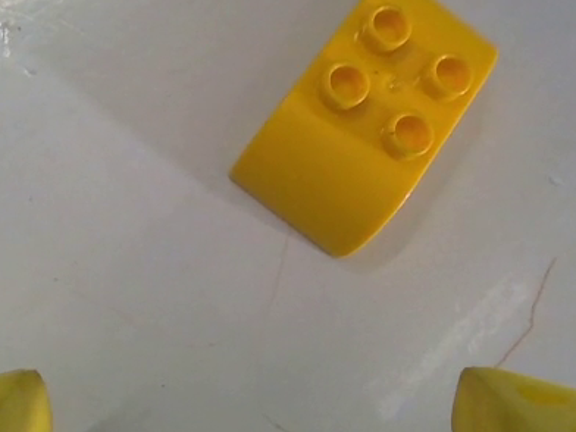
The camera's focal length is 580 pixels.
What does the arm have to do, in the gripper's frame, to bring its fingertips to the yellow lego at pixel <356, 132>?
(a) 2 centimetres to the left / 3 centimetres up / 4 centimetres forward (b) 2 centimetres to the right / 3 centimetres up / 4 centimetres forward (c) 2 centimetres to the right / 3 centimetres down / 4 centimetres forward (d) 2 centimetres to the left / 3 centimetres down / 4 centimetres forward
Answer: b
